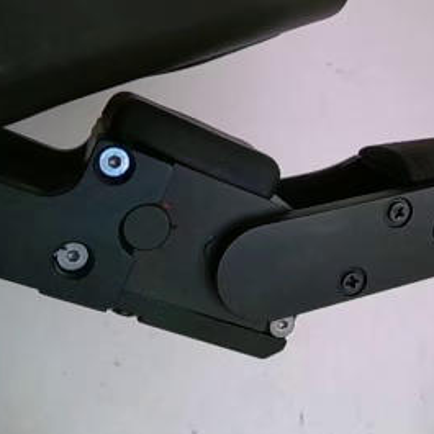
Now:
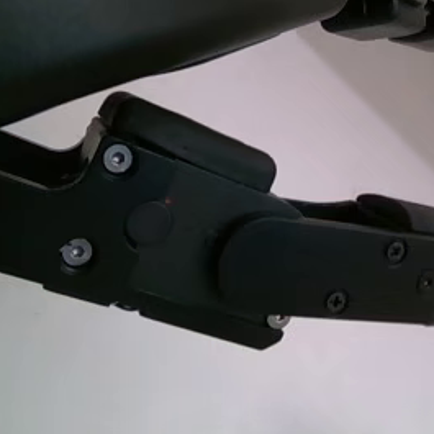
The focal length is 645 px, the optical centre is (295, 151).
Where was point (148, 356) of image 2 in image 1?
hidden
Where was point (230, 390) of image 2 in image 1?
[280, 384]
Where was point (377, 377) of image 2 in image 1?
out of view
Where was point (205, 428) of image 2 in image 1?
[235, 420]
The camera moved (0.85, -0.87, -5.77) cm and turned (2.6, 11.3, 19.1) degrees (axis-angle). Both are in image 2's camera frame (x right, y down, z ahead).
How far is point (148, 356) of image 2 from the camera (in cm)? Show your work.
In image 1: hidden, so can't triangulate
Depth: about 23.1 cm
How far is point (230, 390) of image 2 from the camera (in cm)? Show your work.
In image 1: (280, 384)
Lens distortion: small
With the camera's turn undone = (280, 384) rotated by (-2.6, -11.3, -19.1) degrees = (237, 433)
Disparity in y = 433 - 390 = 43 px
Pixels from centre = 433 - 151 = 282 px
Depth = (focal length * move down - pixels from centre * move ahead) / disparity = (645 * (-0.87) - 282 * (-5.77)) / 43 = (-561.15 - (-1627.14)) / 43 = 1065.99 / 43 = 24.8 cm
